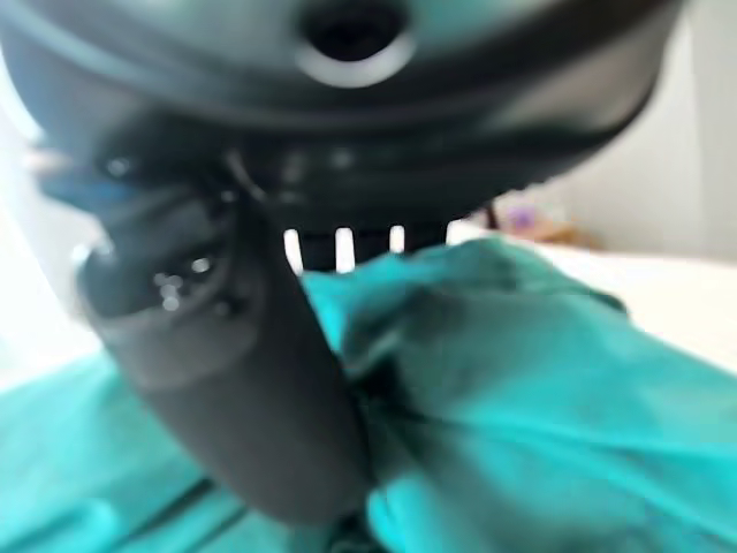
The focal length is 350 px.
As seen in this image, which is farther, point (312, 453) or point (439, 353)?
point (439, 353)

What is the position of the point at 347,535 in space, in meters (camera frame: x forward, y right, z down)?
(0.095, -0.006, 0.067)

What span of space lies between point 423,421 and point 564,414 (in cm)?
3.4

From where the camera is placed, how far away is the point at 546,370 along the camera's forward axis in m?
0.09

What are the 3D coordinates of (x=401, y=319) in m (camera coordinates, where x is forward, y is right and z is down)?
(0.107, 0.010, 0.010)

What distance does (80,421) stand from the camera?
10.2cm

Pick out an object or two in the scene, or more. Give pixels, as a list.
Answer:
- teal cloth (518, 380)

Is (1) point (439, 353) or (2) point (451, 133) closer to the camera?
(2) point (451, 133)

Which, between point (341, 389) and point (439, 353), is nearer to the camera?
point (341, 389)

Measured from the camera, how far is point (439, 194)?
72 millimetres

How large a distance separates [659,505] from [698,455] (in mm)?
14

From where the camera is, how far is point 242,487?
0.239 feet

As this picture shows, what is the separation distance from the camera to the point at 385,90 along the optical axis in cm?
4.9

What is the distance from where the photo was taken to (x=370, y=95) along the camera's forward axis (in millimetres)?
50

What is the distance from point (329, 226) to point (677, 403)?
0.09m

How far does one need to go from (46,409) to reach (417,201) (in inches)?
5.18

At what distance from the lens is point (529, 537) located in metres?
0.08

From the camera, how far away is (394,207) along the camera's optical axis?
0.248 ft
